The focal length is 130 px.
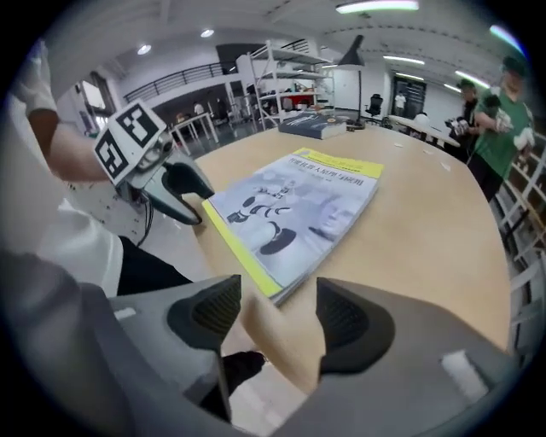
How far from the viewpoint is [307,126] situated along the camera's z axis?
1.403ft

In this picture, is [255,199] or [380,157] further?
[380,157]

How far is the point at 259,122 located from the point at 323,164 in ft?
15.506

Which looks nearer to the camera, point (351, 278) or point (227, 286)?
point (227, 286)

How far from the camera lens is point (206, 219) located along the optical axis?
0.203 m

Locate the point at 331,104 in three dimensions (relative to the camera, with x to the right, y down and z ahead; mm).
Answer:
(1408, -2776, 2543)

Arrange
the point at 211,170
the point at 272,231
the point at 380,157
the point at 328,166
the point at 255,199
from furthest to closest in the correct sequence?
the point at 211,170 > the point at 380,157 > the point at 328,166 > the point at 255,199 > the point at 272,231

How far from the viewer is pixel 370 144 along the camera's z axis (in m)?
0.347

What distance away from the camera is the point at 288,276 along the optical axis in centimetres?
10.2

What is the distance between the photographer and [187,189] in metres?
0.222

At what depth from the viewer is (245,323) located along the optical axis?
0.324ft

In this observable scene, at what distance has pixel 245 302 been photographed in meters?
0.112

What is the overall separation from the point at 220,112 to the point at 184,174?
6.827 meters

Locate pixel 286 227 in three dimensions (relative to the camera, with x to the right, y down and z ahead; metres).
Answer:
(0.012, 0.014, 0.141)

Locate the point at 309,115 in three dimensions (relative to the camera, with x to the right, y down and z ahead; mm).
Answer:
(161, -472, 522)

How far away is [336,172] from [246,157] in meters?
0.278

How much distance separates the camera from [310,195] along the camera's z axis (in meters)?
0.173

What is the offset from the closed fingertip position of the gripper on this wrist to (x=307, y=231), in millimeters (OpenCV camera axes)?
(40, -35, 25)

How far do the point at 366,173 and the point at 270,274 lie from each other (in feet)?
0.674

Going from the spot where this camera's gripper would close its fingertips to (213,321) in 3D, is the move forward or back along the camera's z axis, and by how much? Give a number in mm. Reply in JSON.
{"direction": "back", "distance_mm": 46}

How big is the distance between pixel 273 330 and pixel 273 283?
1.75 inches

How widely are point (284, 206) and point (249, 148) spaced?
1.237 feet

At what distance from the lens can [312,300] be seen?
10.5 centimetres

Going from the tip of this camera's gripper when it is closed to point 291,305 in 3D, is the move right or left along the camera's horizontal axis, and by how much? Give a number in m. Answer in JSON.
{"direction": "right", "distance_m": 0.021}

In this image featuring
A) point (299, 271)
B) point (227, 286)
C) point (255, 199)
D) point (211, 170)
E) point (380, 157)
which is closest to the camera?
point (227, 286)

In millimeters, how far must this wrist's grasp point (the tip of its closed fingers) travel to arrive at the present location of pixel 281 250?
27

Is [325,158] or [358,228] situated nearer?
[358,228]
